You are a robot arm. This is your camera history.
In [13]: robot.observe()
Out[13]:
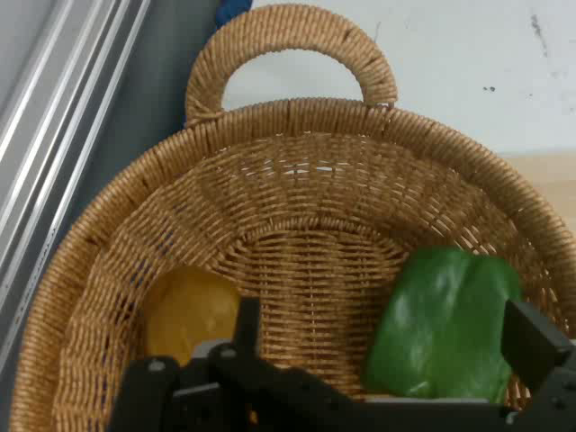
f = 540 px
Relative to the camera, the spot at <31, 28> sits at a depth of 50 cm.
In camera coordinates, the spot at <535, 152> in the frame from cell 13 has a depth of 37 cm.
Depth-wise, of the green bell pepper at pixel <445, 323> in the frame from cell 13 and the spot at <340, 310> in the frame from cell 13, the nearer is the green bell pepper at pixel <445, 323> in the frame from cell 13.
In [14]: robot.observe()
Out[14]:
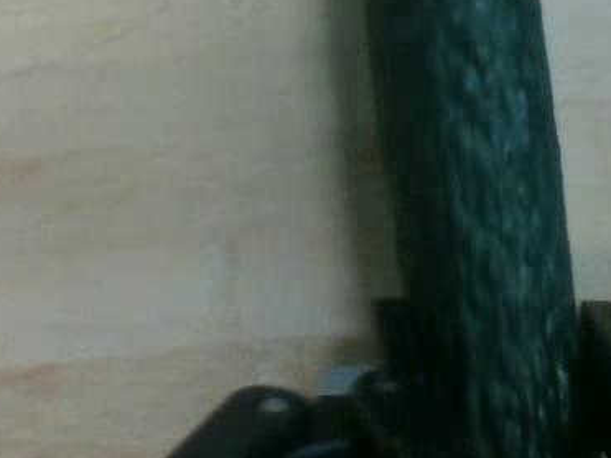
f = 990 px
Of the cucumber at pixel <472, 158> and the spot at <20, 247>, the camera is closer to the cucumber at pixel <472, 158>.
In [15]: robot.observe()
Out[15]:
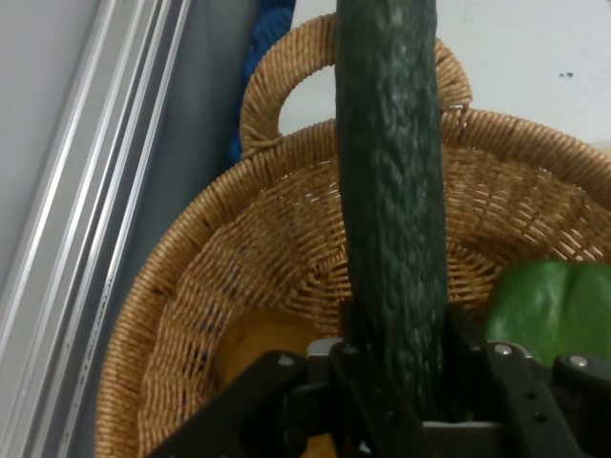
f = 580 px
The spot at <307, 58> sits 25 cm from the camera.
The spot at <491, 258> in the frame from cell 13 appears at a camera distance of 26 cm.
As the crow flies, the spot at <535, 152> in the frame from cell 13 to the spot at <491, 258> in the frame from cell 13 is 14 cm.
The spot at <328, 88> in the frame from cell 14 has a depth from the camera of 23 cm.
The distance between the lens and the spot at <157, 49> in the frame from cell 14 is 23 cm.
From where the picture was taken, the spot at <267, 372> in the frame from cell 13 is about 12 cm away.
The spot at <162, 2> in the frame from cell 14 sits 24 cm from the camera.
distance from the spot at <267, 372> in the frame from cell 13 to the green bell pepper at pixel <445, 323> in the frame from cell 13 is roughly 15 cm
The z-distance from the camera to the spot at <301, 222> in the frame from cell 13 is 34 cm.
